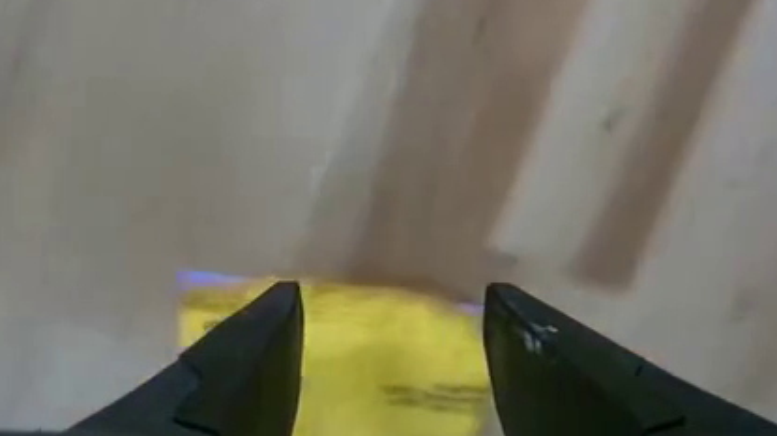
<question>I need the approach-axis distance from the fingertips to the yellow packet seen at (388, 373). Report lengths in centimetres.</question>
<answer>1.8 centimetres</answer>
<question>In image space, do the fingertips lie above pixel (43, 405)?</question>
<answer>yes</answer>
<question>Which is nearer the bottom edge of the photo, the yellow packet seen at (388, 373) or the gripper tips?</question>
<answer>the yellow packet seen at (388, 373)</answer>
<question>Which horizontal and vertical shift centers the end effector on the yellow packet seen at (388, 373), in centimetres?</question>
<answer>0.0 centimetres left and 2.5 centimetres down</answer>
